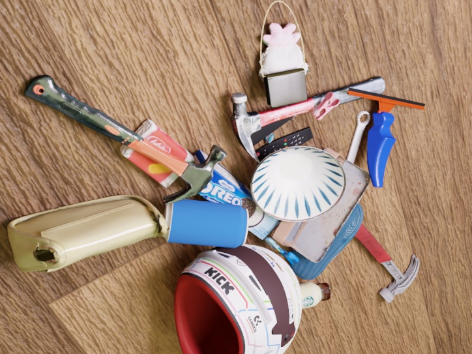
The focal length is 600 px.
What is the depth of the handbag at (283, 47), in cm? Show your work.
Opposite edges: (271, 2), (293, 104)
Real span across the view ≈ 18.1 cm
Span in the image = √((293 - 271)² + (104 - 2)²) = 104 px
Distance = focal length × real span / span in the image = 600 × 18.1 / 104 = 104.4 cm
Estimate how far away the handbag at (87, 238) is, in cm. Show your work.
Opposite edges: (12, 251), (160, 211)
Real span across the view ≈ 25.8 cm
Span in the image = √((160 - 12)² + (251 - 211)²) = 153 px
Distance = focal length × real span / span in the image = 600 × 25.8 / 153 = 101.2 cm
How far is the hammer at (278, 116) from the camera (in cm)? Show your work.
Opposite edges: (232, 106), (385, 89)
Real span across the view ≈ 29.3 cm
Span in the image = √((385 - 232)² + (106 - 89)²) = 154 px
Distance = focal length × real span / span in the image = 600 × 29.3 / 154 = 114.2 cm
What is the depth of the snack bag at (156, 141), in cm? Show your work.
Opposite edges: (144, 120), (193, 161)
Real span across the view ≈ 11.3 cm
Span in the image = √((193 - 144)² + (161 - 120)²) = 64 px
Distance = focal length × real span / span in the image = 600 × 11.3 / 64 = 105.9 cm
